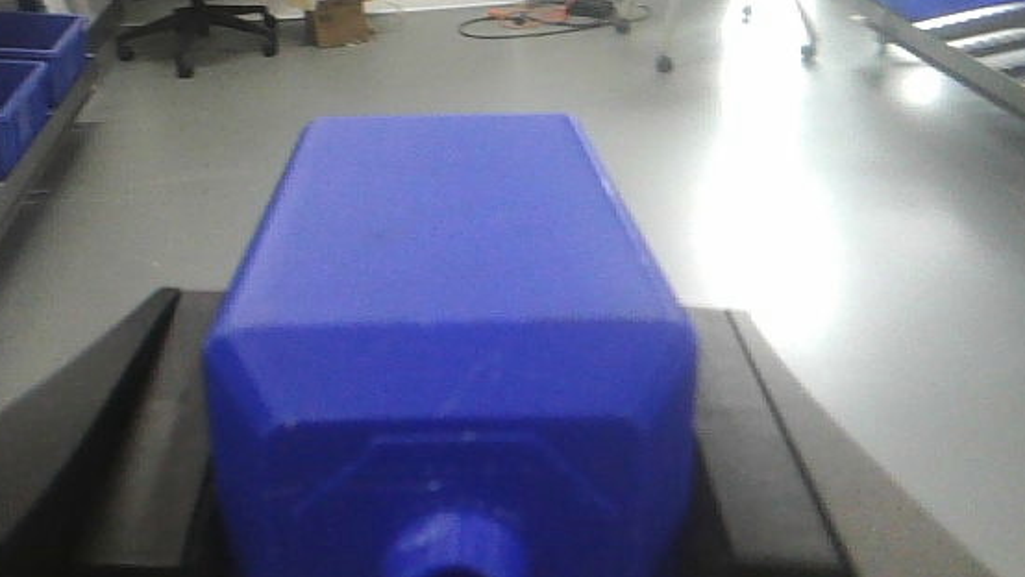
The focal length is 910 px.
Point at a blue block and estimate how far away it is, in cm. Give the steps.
Location: (452, 354)
Endpoints: (208, 381), (692, 381)
Size in pixels = 692 - 208 = 484 px
Physical size ~ 4.1 cm
Depth = focal length * physical size / size in pixels = 910 * 4.1 / 484 = 7.7 cm
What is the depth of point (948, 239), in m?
1.998
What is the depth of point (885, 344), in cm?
170.5
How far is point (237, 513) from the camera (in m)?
0.080
